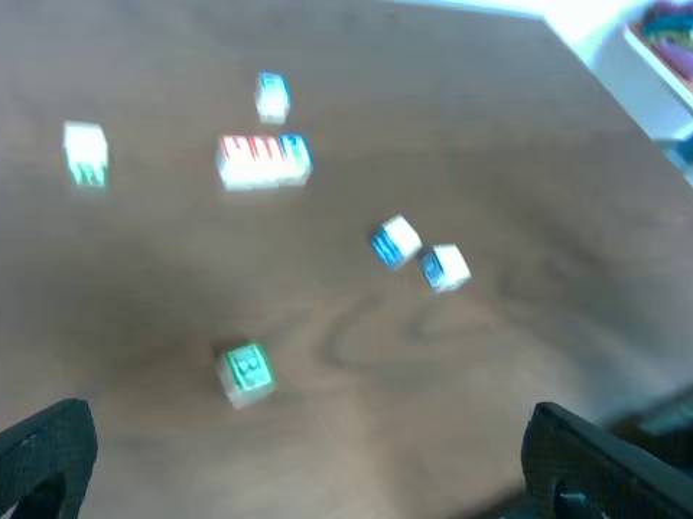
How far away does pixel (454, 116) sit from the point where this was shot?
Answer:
Maybe 0.679 m.
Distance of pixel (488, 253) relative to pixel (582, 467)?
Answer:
Roughly 0.495 m.
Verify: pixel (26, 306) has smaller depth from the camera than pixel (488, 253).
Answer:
yes
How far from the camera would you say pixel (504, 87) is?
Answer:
Roughly 0.779 m.
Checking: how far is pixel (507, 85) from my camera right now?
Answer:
0.786 m from the camera.
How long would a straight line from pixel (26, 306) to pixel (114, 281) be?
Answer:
I get 0.064 m.
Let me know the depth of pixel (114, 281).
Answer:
Maybe 0.361 m.
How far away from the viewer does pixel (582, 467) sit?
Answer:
That's 0.080 m.
